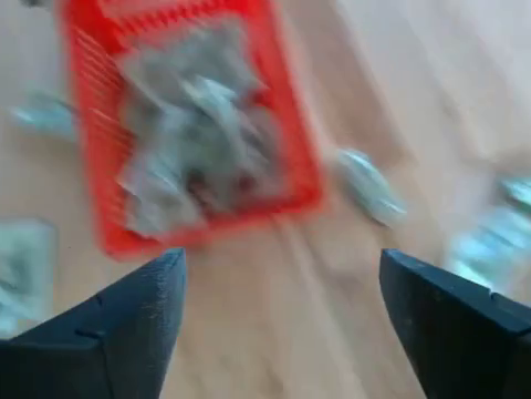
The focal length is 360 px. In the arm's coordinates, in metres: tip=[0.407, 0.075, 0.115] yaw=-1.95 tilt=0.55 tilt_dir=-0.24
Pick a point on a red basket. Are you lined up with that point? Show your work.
Red basket: at (104, 22)
Spot straight below the gripper: (286, 264)
Offset right in the picture ≈ -0.109 m
Offset up in the picture ≈ 0.144 m
Picture right, in the arm's axes = (cos(yaw), sin(yaw)) = (cos(-1.95), sin(-1.95)) = (-0.370, -0.929)
Picture up, in the arm's axes = (-sin(yaw), cos(yaw)) = (0.929, -0.370)
Move = offset right * picture right + offset up * picture up = -0.109 * (-0.370, -0.929) + 0.144 * (0.929, -0.370) = (0.174, 0.048) m
New position = tip + move = (0.407, 0.075) + (0.174, 0.048) = (0.581, 0.123) m
Length of the move = sqrt(0.174^2 + 0.048^2) = 0.180 m
Lined up (within 0.02 m)? 0.180 >= 0.02, so no
